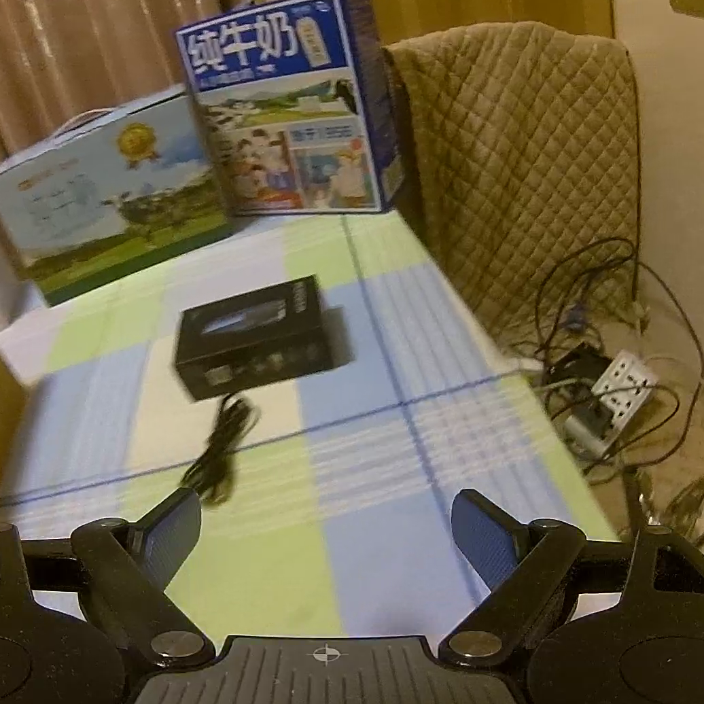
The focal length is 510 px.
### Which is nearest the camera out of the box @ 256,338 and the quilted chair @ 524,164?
the box

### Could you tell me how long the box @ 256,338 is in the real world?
around 12.7 cm

